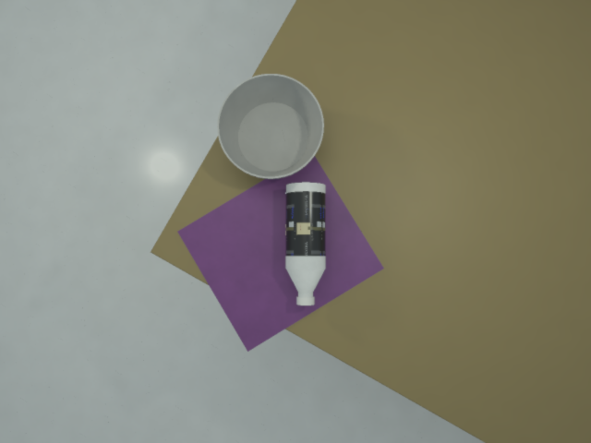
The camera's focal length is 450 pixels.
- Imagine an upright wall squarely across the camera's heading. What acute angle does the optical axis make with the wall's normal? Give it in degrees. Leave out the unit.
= 86
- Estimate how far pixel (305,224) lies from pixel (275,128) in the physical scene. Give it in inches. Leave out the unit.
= 7.9
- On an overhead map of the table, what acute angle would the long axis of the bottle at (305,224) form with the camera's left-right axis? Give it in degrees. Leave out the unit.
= 90
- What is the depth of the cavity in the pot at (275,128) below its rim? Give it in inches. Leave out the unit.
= 2.8
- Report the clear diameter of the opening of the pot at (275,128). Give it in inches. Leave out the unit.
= 6.9
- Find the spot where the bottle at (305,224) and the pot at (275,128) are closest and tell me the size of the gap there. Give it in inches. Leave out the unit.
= 0.5
